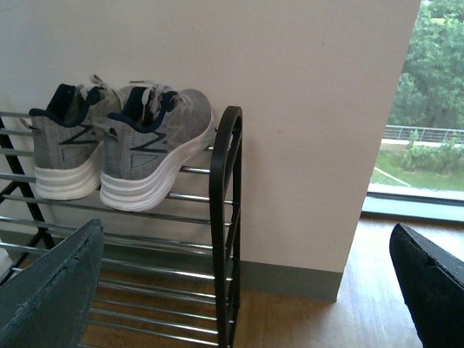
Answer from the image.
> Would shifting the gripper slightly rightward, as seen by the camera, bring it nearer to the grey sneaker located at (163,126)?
no
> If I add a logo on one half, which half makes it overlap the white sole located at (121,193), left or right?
left
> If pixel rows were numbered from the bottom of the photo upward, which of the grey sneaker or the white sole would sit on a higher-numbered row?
the grey sneaker
